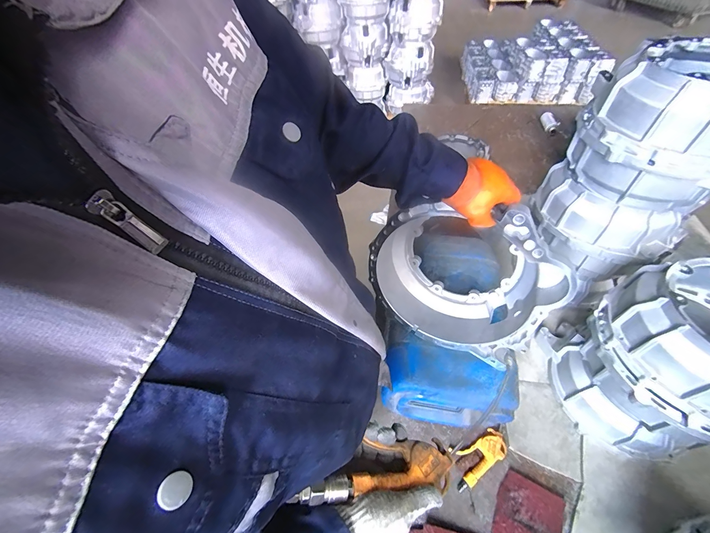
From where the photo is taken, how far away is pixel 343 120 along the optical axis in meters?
0.361

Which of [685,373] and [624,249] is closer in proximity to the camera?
[685,373]

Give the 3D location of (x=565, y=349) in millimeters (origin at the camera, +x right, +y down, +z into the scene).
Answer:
(563, 221, 819)

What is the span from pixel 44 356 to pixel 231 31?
192 millimetres

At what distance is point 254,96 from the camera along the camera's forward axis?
0.202m

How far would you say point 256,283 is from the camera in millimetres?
182

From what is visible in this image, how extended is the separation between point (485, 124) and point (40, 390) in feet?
6.726

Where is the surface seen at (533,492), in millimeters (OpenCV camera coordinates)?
(401, 507, 688)

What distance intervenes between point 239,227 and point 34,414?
10.2cm

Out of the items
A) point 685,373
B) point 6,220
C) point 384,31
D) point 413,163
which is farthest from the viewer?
point 384,31

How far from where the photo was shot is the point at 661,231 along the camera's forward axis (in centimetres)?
71.2

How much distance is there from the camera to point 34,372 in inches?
4.21

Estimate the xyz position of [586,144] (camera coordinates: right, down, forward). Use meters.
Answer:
(0.522, -0.274, 0.691)

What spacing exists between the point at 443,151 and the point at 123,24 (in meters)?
0.366

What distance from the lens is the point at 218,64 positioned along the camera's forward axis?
0.611 feet

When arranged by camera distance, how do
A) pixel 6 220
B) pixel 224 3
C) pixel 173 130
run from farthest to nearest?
pixel 224 3 → pixel 173 130 → pixel 6 220

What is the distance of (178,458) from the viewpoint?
0.139m

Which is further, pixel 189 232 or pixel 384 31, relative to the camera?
pixel 384 31

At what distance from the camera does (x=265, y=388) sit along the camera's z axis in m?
0.177

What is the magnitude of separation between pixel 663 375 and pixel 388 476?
0.556m

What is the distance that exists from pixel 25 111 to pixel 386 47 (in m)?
2.512

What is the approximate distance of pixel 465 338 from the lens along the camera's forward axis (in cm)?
64.3

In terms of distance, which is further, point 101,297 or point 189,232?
point 189,232
